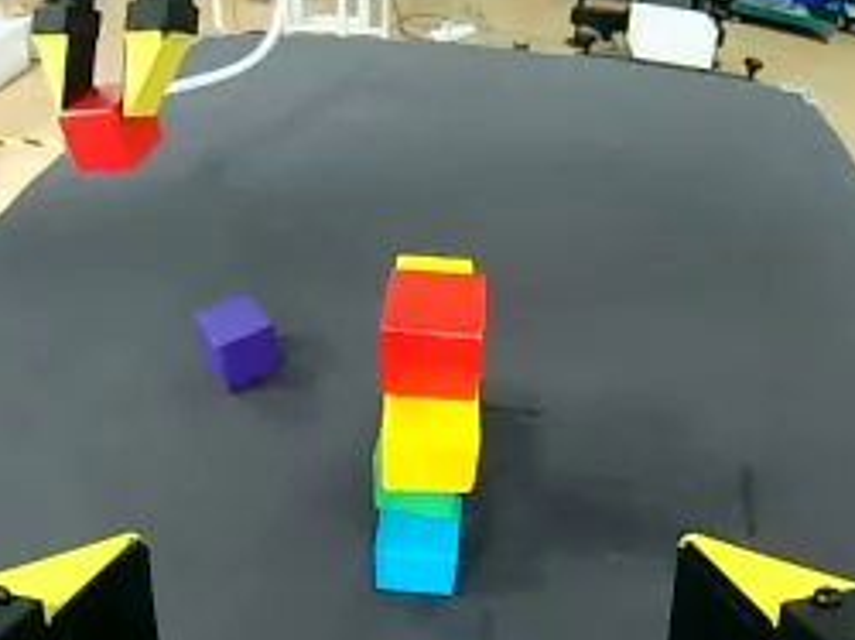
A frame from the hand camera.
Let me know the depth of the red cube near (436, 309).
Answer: 22.0 cm
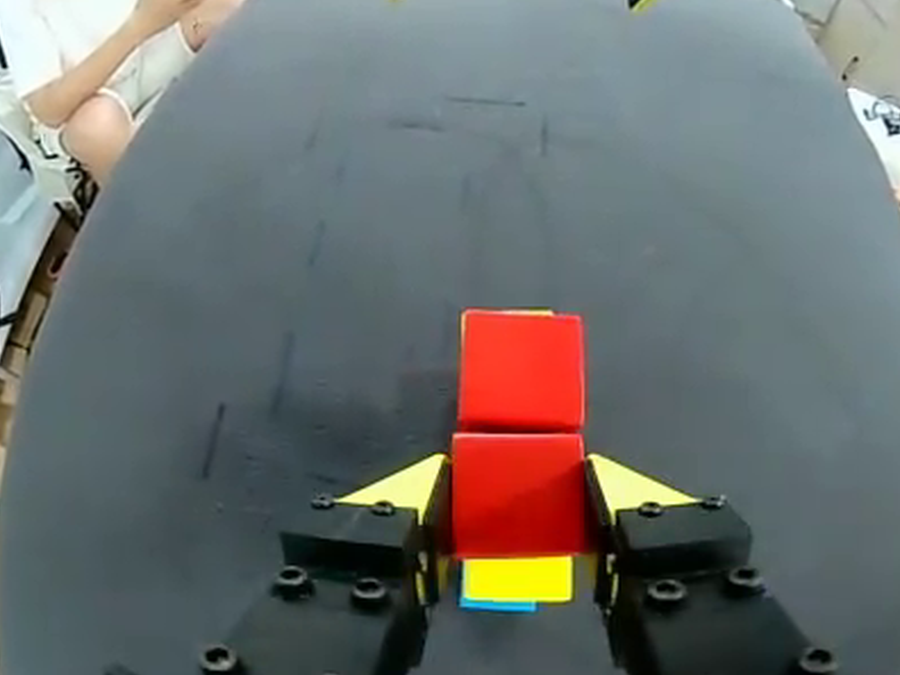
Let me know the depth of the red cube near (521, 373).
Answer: 11.4 cm
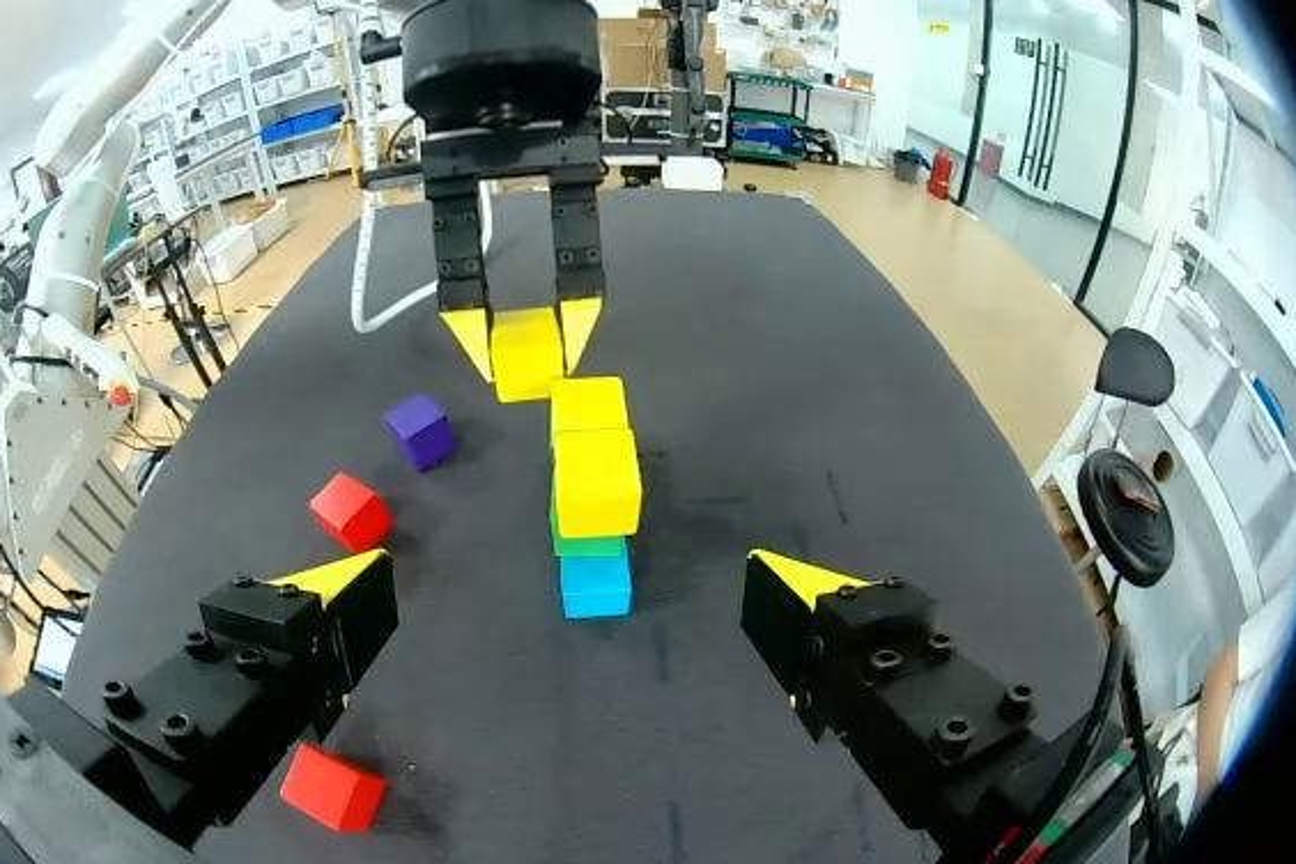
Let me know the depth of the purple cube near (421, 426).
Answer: 27.4 cm
